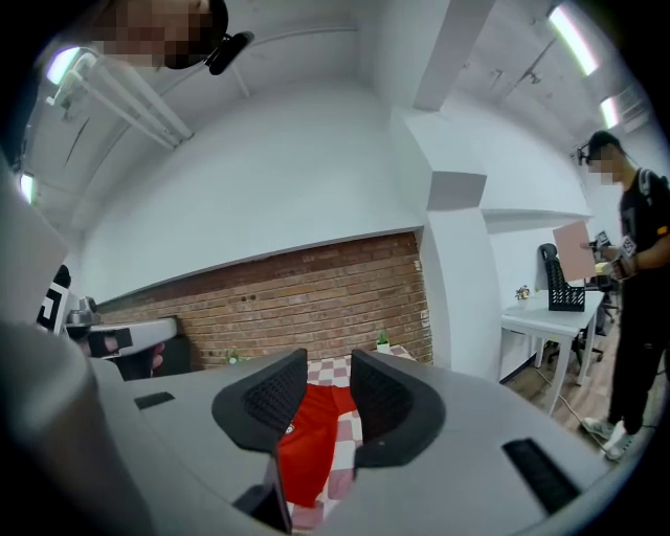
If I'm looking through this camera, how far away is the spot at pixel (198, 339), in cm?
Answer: 93.0 cm
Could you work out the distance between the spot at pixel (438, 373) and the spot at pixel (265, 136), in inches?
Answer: 54.6 in
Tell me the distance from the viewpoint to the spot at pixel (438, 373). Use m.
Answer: 0.065 m
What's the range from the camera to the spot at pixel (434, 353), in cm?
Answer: 83.8 cm
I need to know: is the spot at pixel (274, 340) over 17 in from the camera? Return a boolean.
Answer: True
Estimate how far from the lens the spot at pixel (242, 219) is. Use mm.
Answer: 820 mm
